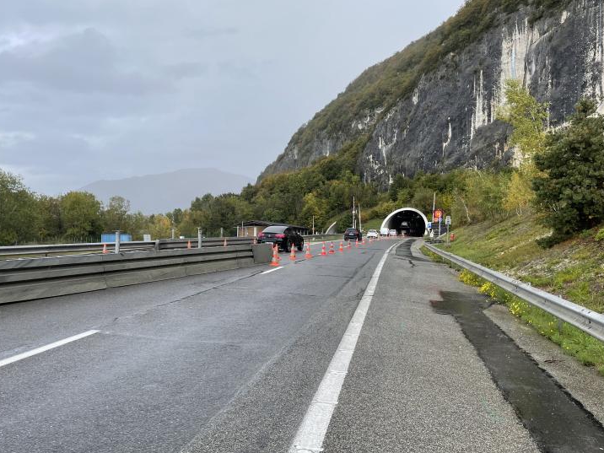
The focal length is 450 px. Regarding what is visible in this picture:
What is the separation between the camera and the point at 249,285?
461 inches

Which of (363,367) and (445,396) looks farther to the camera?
(363,367)

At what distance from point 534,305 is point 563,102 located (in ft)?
260

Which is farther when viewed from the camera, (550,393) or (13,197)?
(13,197)

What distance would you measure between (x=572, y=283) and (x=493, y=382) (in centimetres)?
800

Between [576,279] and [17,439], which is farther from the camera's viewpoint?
[576,279]

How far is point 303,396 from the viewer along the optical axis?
3.93 m

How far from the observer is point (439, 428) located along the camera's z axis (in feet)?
11.1

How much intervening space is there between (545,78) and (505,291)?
82.3m

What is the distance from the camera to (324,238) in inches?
2651

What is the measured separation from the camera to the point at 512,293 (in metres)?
9.60

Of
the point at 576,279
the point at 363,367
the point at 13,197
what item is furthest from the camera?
the point at 13,197

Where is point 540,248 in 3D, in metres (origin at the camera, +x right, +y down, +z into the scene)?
(9.00, 0.83, 17.17)

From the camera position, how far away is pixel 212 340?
590 cm

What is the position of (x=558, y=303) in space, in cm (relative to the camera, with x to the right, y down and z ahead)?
(380, 114, 672)

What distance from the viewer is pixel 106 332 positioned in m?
6.20

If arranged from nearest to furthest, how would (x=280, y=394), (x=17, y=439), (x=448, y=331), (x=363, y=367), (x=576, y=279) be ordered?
(x=17, y=439)
(x=280, y=394)
(x=363, y=367)
(x=448, y=331)
(x=576, y=279)

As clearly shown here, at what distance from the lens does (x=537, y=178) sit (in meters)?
16.5

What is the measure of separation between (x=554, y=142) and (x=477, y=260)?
684 centimetres

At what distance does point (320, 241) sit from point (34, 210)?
53428mm

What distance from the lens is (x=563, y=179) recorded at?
15203mm

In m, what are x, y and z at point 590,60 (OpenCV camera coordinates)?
(43.88, -25.23, 69.46)

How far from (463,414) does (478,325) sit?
4.25 m
